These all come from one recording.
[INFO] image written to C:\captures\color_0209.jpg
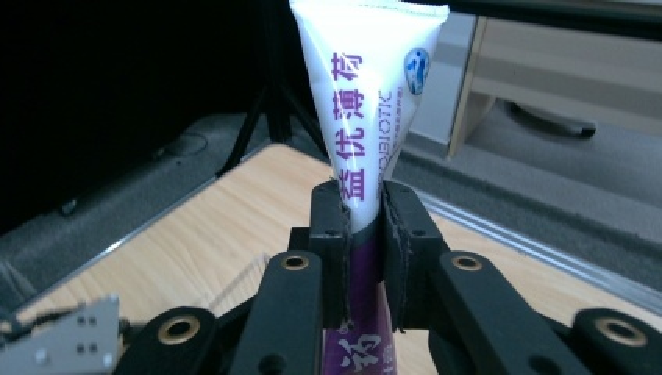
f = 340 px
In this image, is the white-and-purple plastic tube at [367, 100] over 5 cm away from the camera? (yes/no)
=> Yes
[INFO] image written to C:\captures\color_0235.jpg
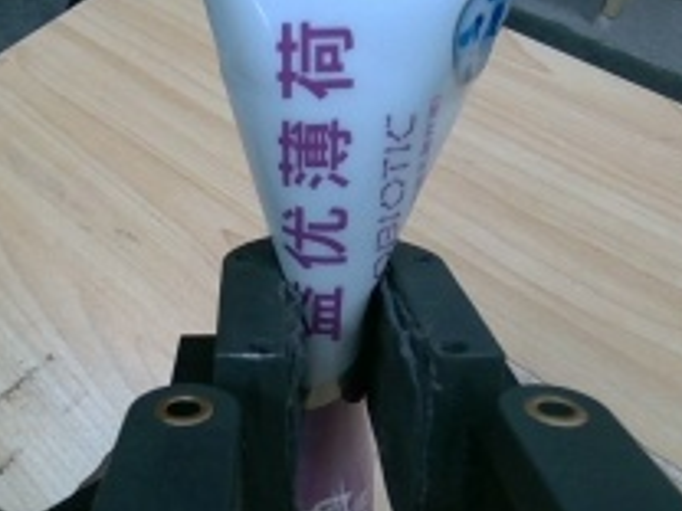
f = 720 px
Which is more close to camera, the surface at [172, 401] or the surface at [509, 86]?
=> The surface at [172, 401]
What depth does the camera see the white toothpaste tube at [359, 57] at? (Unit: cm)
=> 6.9 cm
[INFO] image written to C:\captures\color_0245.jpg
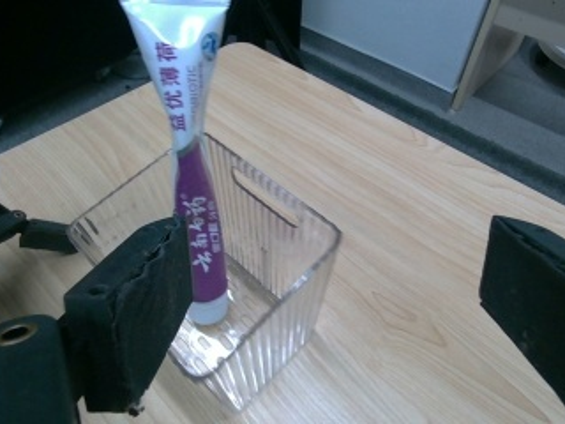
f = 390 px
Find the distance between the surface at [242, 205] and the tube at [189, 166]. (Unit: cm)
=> 5.3 cm
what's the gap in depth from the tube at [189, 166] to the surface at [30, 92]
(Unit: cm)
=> 118.9 cm
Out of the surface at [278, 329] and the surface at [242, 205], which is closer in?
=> The surface at [278, 329]
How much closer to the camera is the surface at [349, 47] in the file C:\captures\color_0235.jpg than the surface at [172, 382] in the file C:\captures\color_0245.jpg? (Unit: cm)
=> 19.2 cm
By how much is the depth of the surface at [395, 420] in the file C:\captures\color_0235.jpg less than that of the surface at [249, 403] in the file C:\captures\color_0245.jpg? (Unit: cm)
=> 15.7 cm
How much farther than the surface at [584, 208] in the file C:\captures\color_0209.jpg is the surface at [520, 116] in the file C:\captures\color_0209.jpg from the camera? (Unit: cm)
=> 49.2 cm
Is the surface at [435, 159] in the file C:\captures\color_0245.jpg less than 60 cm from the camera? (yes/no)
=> Yes
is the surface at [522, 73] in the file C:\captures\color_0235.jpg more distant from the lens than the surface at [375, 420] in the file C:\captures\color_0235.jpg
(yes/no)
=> Yes
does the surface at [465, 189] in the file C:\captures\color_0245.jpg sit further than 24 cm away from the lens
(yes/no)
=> Yes
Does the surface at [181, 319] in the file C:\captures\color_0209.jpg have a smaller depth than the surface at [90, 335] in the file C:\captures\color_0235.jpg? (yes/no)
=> Yes
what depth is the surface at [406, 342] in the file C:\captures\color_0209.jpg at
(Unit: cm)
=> 33.7 cm
